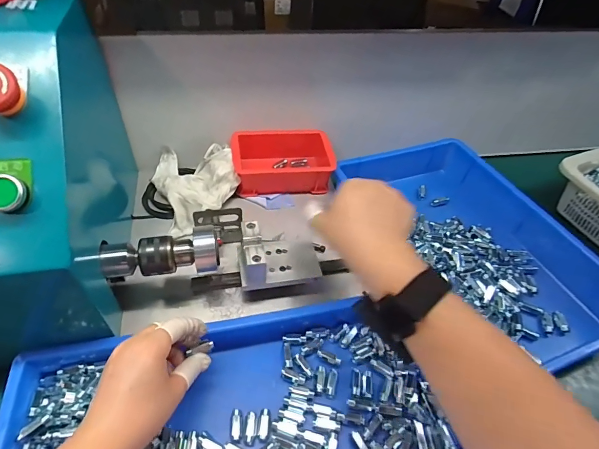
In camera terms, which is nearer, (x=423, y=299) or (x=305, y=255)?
(x=423, y=299)

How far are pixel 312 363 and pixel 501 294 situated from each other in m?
0.266

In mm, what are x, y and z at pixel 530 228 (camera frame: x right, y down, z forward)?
(342, 6, 561)

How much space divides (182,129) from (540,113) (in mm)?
591

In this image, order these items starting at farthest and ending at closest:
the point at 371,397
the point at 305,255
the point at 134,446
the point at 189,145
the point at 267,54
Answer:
the point at 189,145, the point at 267,54, the point at 305,255, the point at 371,397, the point at 134,446

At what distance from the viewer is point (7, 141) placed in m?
0.282

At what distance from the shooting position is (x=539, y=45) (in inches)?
22.46

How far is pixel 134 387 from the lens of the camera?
27.8 centimetres

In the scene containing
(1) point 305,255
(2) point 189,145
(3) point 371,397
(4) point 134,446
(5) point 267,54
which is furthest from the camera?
(2) point 189,145

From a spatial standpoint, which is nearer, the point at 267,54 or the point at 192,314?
the point at 192,314

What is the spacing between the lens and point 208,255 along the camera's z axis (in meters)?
0.370

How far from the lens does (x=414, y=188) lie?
0.625 m

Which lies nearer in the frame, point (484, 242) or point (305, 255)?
point (305, 255)

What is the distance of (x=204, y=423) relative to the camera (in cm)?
35.8

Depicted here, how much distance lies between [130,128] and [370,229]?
415 millimetres

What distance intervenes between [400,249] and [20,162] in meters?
0.322

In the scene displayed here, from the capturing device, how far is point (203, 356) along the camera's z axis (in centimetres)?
35.6

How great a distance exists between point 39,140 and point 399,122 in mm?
551

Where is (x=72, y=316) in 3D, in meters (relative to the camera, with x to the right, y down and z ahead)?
(-0.260, 0.106, 0.406)

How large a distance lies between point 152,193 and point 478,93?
55.6cm

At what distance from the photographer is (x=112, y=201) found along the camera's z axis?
1.683 ft

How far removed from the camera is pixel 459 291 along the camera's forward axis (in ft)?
1.603

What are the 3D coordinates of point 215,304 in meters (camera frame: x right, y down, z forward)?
(-0.101, 0.095, 0.427)
